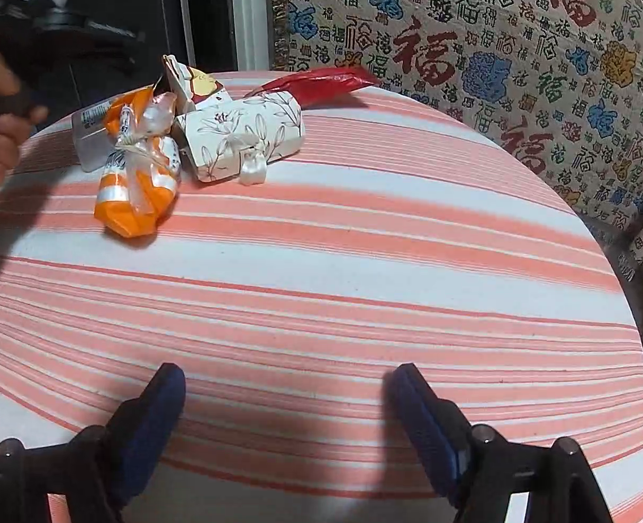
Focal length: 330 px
Question: how far away is the point at (35, 279) from the camera in this shot
[1] 255 mm [2] 127 mm
Answer: 2

Question: Range to the point at (491, 138)?
[1] 551 mm [2] 2610 mm [3] 253 mm [4] 1199 mm
Answer: 1

Question: Looking at this photo, is the point at (318, 518) farther from the camera than the point at (372, 11)?
[1] Yes [2] No
Answer: 2

Question: Give an estimate of the distance between the point at (372, 11) and the point at (35, 279).
[1] 2256 mm [2] 601 mm [3] 1164 mm
Answer: 2

Question: Depth of the point at (70, 128) from the viewer?
[1] 238 mm [2] 482 mm
Answer: 1

Question: Between the point at (219, 35) and the point at (184, 246), what's closest to the camera?
[1] the point at (219, 35) [2] the point at (184, 246)
Answer: 2

Question: distance from the point at (70, 128) to the point at (318, 518)?
[1] 109 mm [2] 202 mm [3] 373 mm
Answer: 3

